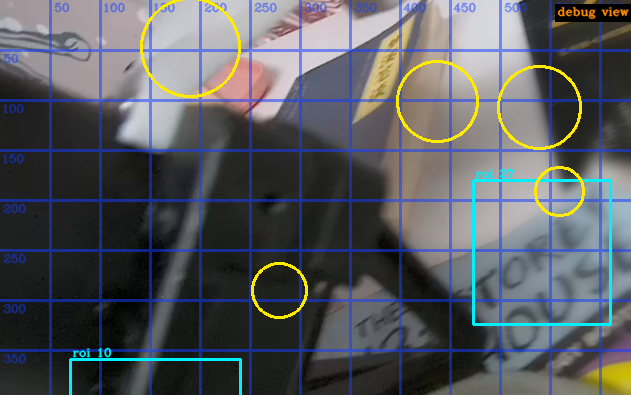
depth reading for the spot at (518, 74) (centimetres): 24.0
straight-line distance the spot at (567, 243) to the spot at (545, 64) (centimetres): 12.3
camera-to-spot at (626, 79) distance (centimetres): 19.6
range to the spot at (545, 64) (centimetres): 23.3
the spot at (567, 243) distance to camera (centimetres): 13.6
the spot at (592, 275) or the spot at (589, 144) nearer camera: spot at (592, 275)
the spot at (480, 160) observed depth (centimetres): 21.6
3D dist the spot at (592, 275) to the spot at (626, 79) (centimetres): 10.8
